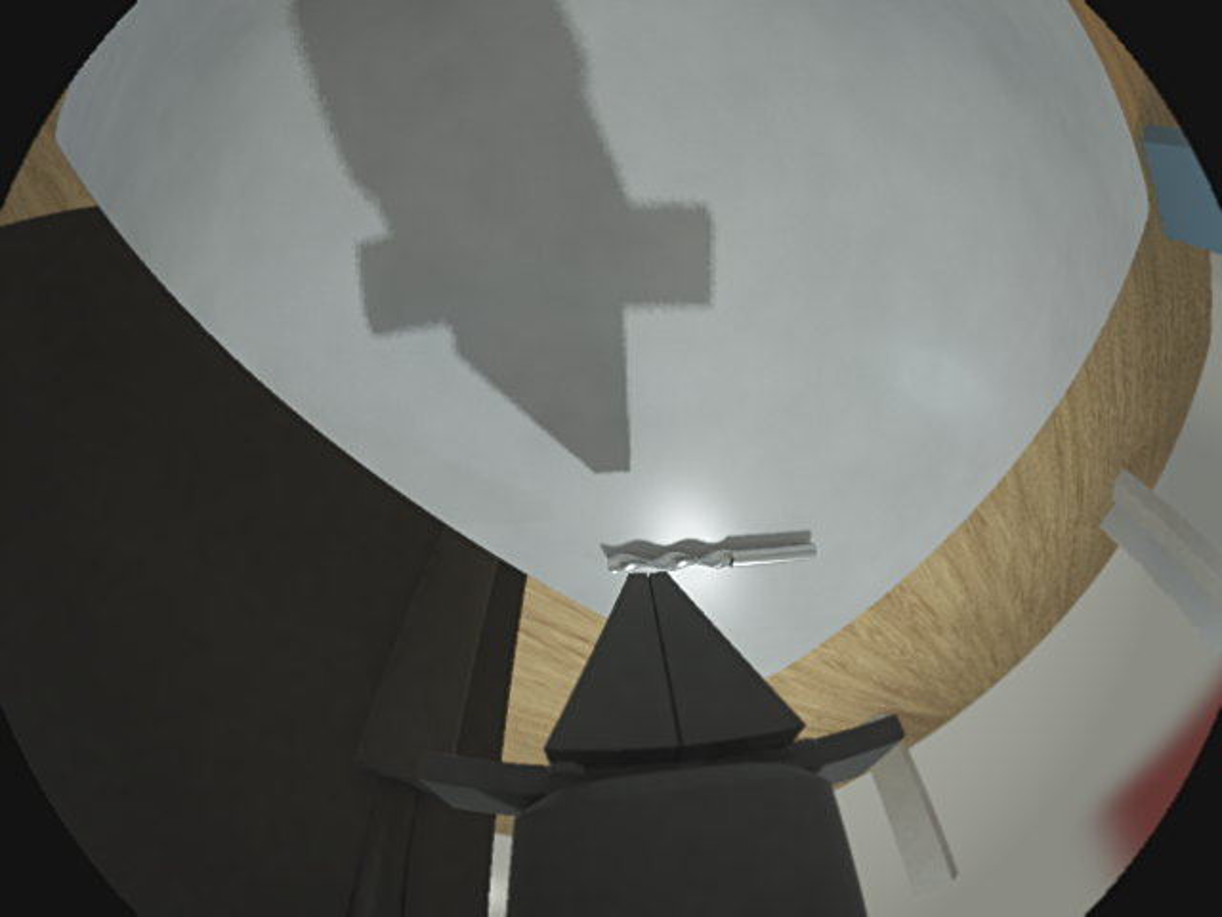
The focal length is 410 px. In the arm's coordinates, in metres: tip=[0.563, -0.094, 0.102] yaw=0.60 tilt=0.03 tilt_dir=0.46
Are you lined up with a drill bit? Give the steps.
Drill bit: at (716, 558)
Where the gripper would land: (638, 525)
Gap right in the image ≈ 0.028 m
Gap up in the image ≈ -0.013 m
Image right, in the arm's axes = (cos(yaw), sin(yaw)) = (cos(0.60), sin(0.60)) = (0.825, 0.565)
Image up, in the arm's axes = (-sin(yaw), cos(yaw)) = (-0.565, 0.825)
Move = gap right * image right + gap up * image up = 0.028 * (0.825, 0.565) + (-0.013) * (-0.565, 0.825) = (0.030, 0.005) m
Goal = tip + move = (0.563, -0.094) + (0.030, 0.005) = (0.593, -0.089) m
Length of the move = sqrt(0.030^2 + 0.005^2) = 0.030 m
Lined up (within 0.02 m)? 0.030 >= 0.02, so no
